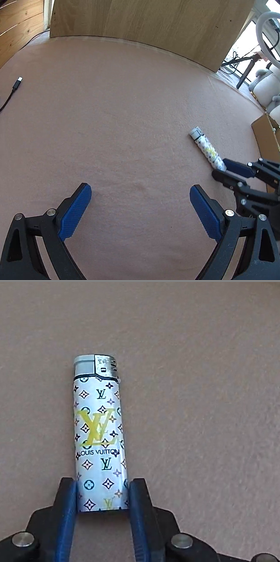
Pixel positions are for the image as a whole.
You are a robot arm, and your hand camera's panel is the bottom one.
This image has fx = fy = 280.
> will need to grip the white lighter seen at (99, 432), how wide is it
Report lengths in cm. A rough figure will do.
2 centimetres
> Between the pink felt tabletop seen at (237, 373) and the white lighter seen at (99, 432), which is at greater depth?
the pink felt tabletop
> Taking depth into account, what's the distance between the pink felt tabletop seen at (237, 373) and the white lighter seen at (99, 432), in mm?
96 millimetres
